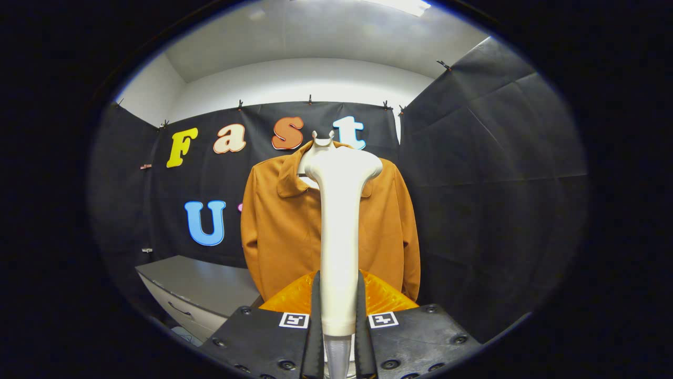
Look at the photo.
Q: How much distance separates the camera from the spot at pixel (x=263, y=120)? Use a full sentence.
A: In this image, the depth of the spot at pixel (x=263, y=120) is roughly 37.2 inches.
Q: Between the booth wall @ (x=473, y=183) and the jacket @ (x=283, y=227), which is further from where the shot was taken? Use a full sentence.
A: Of the two, the jacket @ (x=283, y=227) and the booth wall @ (x=473, y=183), the farther is the booth wall.
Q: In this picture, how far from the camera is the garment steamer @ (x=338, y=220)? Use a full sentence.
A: The camera sees the garment steamer @ (x=338, y=220) at a depth of 5.4 inches.
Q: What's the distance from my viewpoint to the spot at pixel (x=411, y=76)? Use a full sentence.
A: Along the camera's viewing axis, the spot at pixel (x=411, y=76) is 53.0 inches out.
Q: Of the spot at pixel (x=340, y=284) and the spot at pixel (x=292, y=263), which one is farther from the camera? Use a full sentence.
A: Between the spot at pixel (x=292, y=263) and the spot at pixel (x=340, y=284), the object deeper in the scene is the spot at pixel (x=292, y=263).
